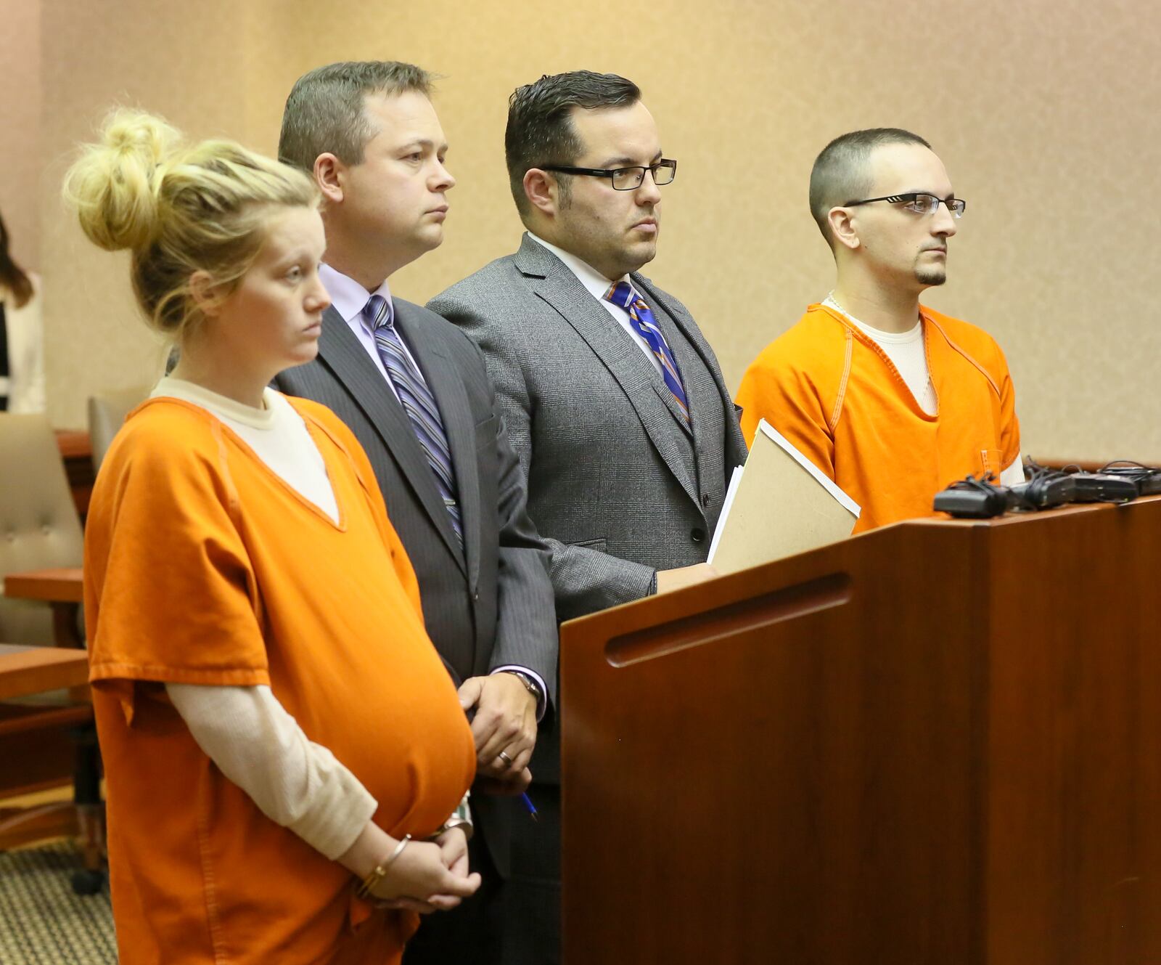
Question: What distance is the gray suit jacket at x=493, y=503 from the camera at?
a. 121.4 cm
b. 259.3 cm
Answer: b.

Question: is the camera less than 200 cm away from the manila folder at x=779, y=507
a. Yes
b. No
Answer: b.

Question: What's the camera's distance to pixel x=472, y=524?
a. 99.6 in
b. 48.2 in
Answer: a.

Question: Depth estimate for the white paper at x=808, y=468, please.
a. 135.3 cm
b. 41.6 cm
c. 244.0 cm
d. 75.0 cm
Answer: c.

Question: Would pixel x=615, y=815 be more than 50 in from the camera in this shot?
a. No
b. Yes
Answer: b.

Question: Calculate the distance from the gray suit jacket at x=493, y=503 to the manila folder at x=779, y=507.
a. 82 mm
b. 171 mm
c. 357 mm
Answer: c.

